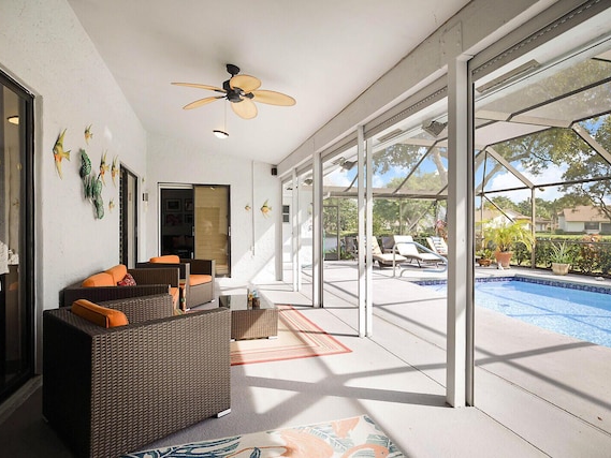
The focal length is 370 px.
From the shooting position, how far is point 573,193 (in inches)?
193

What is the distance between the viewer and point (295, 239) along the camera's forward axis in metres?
7.00

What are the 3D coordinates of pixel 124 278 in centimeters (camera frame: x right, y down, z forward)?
(-200, 54, 411)

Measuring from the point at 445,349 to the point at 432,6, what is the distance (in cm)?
289

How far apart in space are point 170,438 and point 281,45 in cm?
297

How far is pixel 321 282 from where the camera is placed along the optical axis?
5375mm

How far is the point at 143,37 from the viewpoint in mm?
3443

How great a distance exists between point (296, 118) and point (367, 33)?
2300 mm

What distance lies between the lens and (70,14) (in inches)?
124

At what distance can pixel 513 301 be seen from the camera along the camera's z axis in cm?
611

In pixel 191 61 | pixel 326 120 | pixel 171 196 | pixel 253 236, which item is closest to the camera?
pixel 191 61

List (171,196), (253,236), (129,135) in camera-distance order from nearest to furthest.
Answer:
(129,135)
(253,236)
(171,196)

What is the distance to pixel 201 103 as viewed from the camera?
3.74 meters

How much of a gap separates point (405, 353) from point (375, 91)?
8.16ft

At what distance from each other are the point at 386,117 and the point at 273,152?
12.8 ft

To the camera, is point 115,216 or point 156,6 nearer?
point 156,6

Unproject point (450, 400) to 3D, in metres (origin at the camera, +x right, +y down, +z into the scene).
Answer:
(0.96, 1.13, 2.40)

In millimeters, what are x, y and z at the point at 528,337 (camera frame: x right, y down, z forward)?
(2356, 1143, 3820)

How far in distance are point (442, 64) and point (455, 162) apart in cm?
70

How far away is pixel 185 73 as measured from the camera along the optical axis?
4.11m

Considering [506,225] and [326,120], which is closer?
[326,120]

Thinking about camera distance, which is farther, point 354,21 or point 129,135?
point 129,135

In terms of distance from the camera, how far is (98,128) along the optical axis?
4.15m
